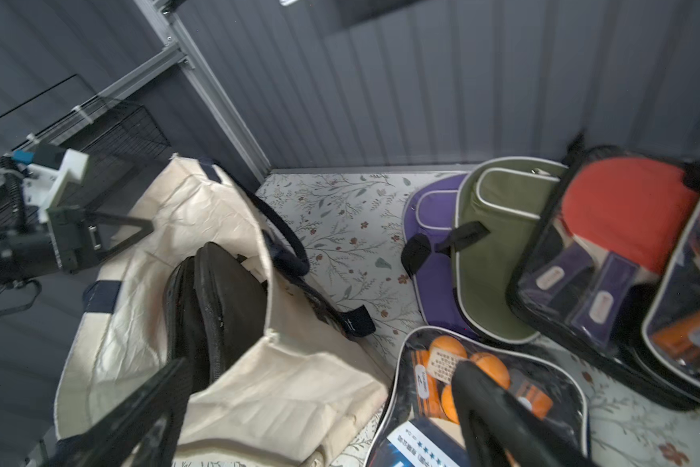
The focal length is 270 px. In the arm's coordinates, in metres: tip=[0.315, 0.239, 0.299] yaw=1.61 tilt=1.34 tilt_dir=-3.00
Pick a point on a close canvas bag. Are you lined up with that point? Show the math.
Close canvas bag: at (294, 399)
Going straight down, the gripper lands: below the image
Gap right in the image ~ -0.102 m
Gap up in the image ~ 0.052 m
Image right, in the arm's axes = (cos(yaw), sin(yaw)) = (cos(1.61), sin(1.61)) = (-0.039, 0.999)
Image up, in the arm's axes = (-sin(yaw), cos(yaw)) = (-0.999, -0.039)
Move = gap right * image right + gap up * image up = -0.102 * (-0.039, 0.999) + 0.052 * (-0.999, -0.039) = (-0.048, -0.104) m
Target = tip + move = (0.315, 0.239) + (-0.048, -0.104) = (0.267, 0.135) m
Length of the move = sqrt((-0.048)**2 + (-0.104)**2) = 0.115 m
Lined up (within 0.02 m)? 0.115 >= 0.02, so no
